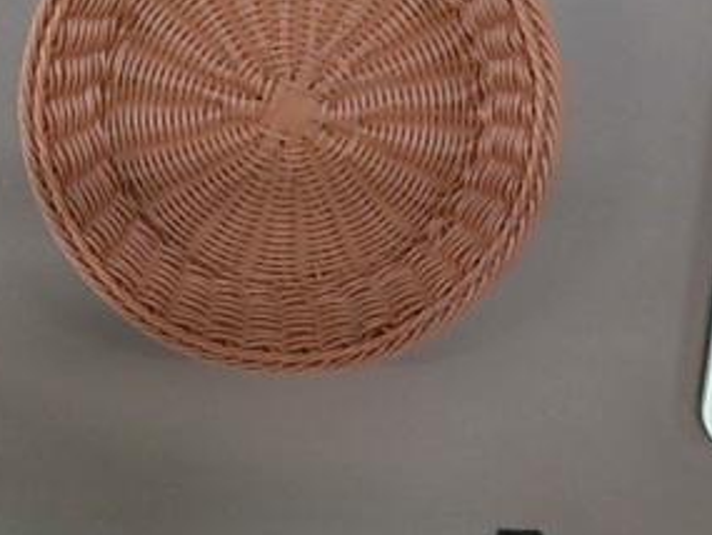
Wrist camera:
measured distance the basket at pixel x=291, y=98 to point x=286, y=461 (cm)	23.9
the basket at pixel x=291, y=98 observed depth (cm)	56.2
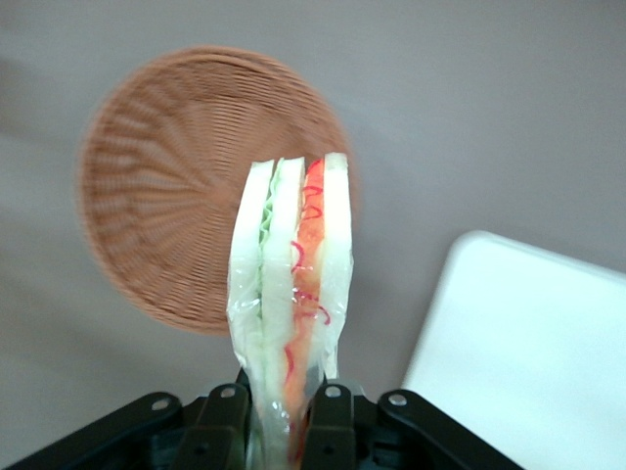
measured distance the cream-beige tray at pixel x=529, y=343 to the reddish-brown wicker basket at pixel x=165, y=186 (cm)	45.7
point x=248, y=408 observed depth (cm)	11.8
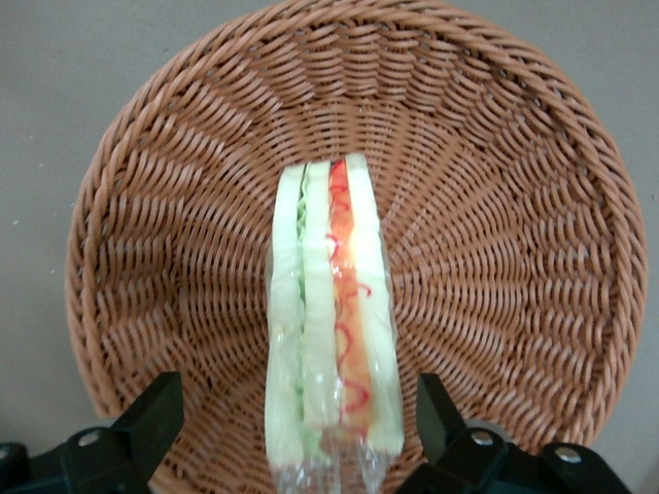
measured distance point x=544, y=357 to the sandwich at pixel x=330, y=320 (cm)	15.4
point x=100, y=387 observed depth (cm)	20.2
